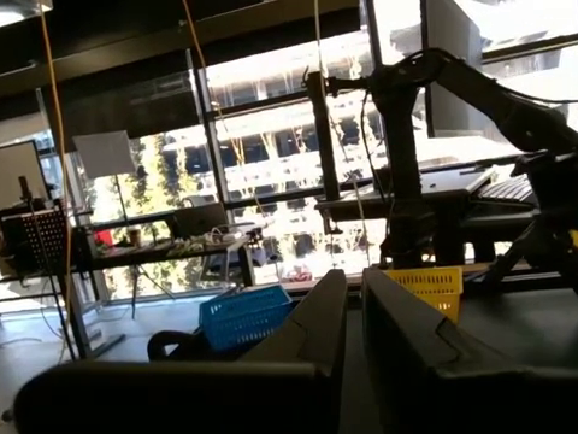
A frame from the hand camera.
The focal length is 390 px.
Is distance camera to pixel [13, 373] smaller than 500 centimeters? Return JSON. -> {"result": true}
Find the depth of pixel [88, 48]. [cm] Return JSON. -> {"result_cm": 329}
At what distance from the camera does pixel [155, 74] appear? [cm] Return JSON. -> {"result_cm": 337}
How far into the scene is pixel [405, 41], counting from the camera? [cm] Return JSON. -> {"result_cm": 293}
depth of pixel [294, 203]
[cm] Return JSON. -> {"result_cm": 329}
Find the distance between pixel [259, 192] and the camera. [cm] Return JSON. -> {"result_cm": 337}
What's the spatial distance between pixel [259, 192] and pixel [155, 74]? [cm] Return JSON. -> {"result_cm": 134}
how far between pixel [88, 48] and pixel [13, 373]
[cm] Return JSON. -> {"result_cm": 257}
